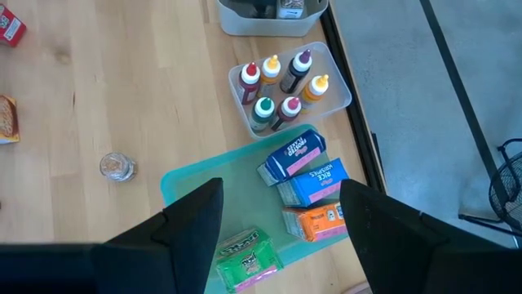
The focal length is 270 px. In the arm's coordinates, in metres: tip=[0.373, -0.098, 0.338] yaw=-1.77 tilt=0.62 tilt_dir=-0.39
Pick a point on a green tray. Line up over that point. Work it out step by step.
Green tray: pixel (253, 203)
Where the gripper would land: (237, 206)
Error right in the image ≈ 0.027 m
Error up in the image ≈ 0.004 m
Image right, in the arm's axes = (cos(yaw), sin(yaw)) = (cos(-1.77), sin(-1.77)) = (-0.198, -0.980)
Image up, in the arm's axes = (-sin(yaw), cos(yaw)) = (0.980, -0.198)
Move = error right × image right + error up × image up = 0.027 × (-0.198, -0.980) + 0.004 × (0.980, -0.198) = (-0.001, -0.027) m
Target = tip + move = (0.373, -0.098) + (-0.001, -0.027) = (0.372, -0.125) m
Length of the move = √((-0.001)² + (-0.027)²) = 0.027 m
Lined up to begin with (within 0.02 m)? 0.027 ≥ 0.02, so no
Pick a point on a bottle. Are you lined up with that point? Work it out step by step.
Bottle: pixel (299, 64)
Where the gripper would land: (237, 206)
Error right in the image ≈ 0.087 m
Error up in the image ≈ 0.215 m
Image right, in the arm's axes = (cos(yaw), sin(yaw)) = (cos(-1.77), sin(-1.77)) = (-0.198, -0.980)
Image up, in the arm's axes = (-sin(yaw), cos(yaw)) = (0.980, -0.198)
Move = error right × image right + error up × image up = 0.087 × (-0.198, -0.980) + 0.215 × (0.980, -0.198) = (0.193, -0.128) m
Target = tip + move = (0.373, -0.098) + (0.193, -0.128) = (0.566, -0.226) m
Length of the move = √(0.193² + (-0.128)²) = 0.232 m
Lined up (within 0.02 m)? 0.232 ≥ 0.02, so no
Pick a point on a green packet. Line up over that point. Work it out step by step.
Green packet: pixel (249, 262)
Where the gripper would land: (237, 206)
Error right in the image ≈ 0.008 m
Error up in the image ≈ -0.067 m
Image right, in the arm's axes = (cos(yaw), sin(yaw)) = (cos(-1.77), sin(-1.77)) = (-0.198, -0.980)
Image up, in the arm's axes = (-sin(yaw), cos(yaw)) = (0.980, -0.198)
Move = error right × image right + error up × image up = 0.008 × (-0.198, -0.980) + (-0.067) × (0.980, -0.198) = (-0.067, 0.005) m
Target = tip + move = (0.373, -0.098) + (-0.067, 0.005) = (0.306, -0.093) m
Length of the move = √((-0.067)² + 0.005²) = 0.067 m
Lined up to begin with (within 0.02 m)? 0.067 ≥ 0.02, so no
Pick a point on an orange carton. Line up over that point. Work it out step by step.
Orange carton: pixel (316, 224)
Where the gripper would land: (237, 206)
Error right in the image ≈ 0.092 m
Error up in the image ≈ -0.023 m
Image right, in the arm's axes = (cos(yaw), sin(yaw)) = (cos(-1.77), sin(-1.77)) = (-0.198, -0.980)
Image up, in the arm's axes = (-sin(yaw), cos(yaw)) = (0.980, -0.198)
Move = error right × image right + error up × image up = 0.092 × (-0.198, -0.980) + (-0.023) × (0.980, -0.198) = (-0.041, -0.086) m
Target = tip + move = (0.373, -0.098) + (-0.041, -0.086) = (0.332, -0.184) m
Length of the move = √((-0.041)² + (-0.086)²) = 0.095 m
Lined up to begin with (within 0.02 m)? 0.095 ≥ 0.02, so no
